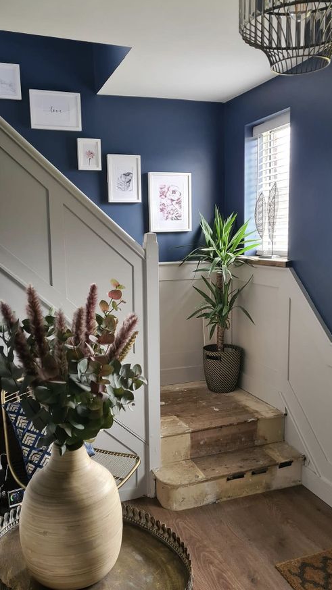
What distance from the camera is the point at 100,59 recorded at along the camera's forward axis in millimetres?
3673

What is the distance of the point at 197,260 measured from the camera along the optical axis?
4.25m

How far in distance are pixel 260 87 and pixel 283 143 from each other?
457 millimetres

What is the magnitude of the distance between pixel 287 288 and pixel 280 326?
0.94 ft

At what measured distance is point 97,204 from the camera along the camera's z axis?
3965mm

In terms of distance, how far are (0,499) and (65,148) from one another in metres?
2.43

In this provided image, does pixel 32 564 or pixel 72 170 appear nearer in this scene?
pixel 32 564

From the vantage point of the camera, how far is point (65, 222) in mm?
2750

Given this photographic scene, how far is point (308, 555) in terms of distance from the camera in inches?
99.9

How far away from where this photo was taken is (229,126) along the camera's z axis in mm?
4168

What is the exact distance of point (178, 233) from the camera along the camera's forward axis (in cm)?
418

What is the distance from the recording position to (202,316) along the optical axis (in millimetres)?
3970

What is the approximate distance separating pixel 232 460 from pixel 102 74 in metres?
2.79

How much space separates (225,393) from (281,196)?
1.56 meters

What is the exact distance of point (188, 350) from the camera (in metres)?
4.30

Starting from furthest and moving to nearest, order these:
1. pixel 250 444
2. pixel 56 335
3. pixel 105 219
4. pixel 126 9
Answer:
pixel 250 444 > pixel 105 219 > pixel 126 9 > pixel 56 335

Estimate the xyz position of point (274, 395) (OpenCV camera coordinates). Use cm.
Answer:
(76, 71, 362)

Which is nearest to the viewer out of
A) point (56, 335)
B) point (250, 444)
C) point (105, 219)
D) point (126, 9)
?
point (56, 335)

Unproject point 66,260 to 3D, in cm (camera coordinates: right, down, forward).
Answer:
(-54, -19, 278)

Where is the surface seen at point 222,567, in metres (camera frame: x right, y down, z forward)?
(0.27, 1.31, 2.46)

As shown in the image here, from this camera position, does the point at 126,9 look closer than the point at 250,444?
Yes

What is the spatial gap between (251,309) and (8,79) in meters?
2.39

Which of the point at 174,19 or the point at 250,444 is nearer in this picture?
the point at 174,19
